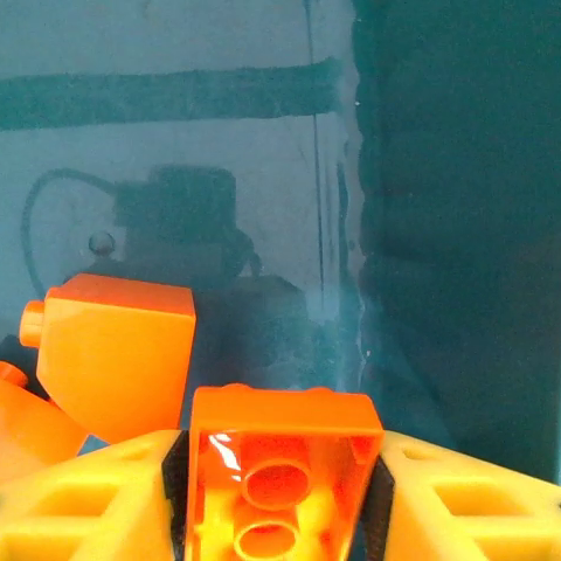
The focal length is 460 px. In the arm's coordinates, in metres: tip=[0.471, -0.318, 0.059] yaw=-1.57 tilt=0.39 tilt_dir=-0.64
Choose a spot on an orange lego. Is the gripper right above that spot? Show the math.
Orange lego: at (285, 414)
Where the gripper would land: (273, 451)
Error right in the image ≈ -0.001 m
Error up in the image ≈ 0.015 m
Image right, in the arm's axes = (cos(yaw), sin(yaw)) = (cos(-1.57), sin(-1.57)) = (0.001, -1.000)
Image up, in the arm's axes = (-sin(yaw), cos(yaw)) = (1.000, 0.001)
Move = error right × image right + error up × image up = -0.001 × (0.001, -1.000) + 0.015 × (1.000, 0.001) = (0.015, 0.001) m
Goal = tip + move = (0.471, -0.318) + (0.015, 0.001) = (0.486, -0.317) m
Distance to move = √(0.015² + 0.001²) = 0.015 m
Lined up (within 0.02 m)? 0.015 < 0.02, so yes
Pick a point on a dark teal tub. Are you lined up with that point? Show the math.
Dark teal tub: at (461, 235)
Where the gripper would land: (273, 451)
Error right in the image ≈ 0.042 m
Error up in the image ≈ 0.043 m
Image right, in the arm's axes = (cos(yaw), sin(yaw)) = (cos(-1.57), sin(-1.57)) = (0.001, -1.000)
Image up, in the arm's axes = (-sin(yaw), cos(yaw)) = (1.000, 0.001)
Move = error right × image right + error up × image up = 0.042 × (0.001, -1.000) + 0.043 × (1.000, 0.001) = (0.043, -0.042) m
Goal = tip + move = (0.471, -0.318) + (0.043, -0.042) = (0.514, -0.360) m
Distance to move = √(0.043² + (-0.042)²) = 0.060 m
Lined up (within 0.02 m)? 0.060 ≥ 0.02, so no
